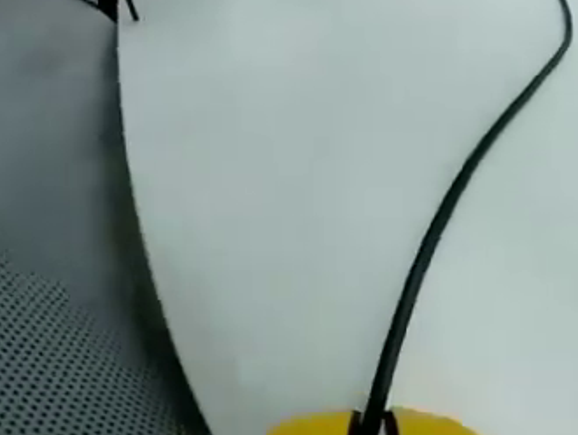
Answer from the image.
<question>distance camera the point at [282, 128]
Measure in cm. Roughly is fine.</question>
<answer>It's 20 centimetres away.</answer>
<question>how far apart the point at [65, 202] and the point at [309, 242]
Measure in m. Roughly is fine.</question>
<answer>About 0.15 metres apart.</answer>
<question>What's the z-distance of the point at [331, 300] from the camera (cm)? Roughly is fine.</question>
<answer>About 15 centimetres from the camera.</answer>
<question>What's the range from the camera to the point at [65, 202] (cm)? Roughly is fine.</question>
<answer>Maybe 19 centimetres.</answer>
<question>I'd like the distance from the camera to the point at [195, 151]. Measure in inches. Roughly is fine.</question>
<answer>8 inches, roughly.</answer>
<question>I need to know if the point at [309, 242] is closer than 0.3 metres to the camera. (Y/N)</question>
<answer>Y</answer>
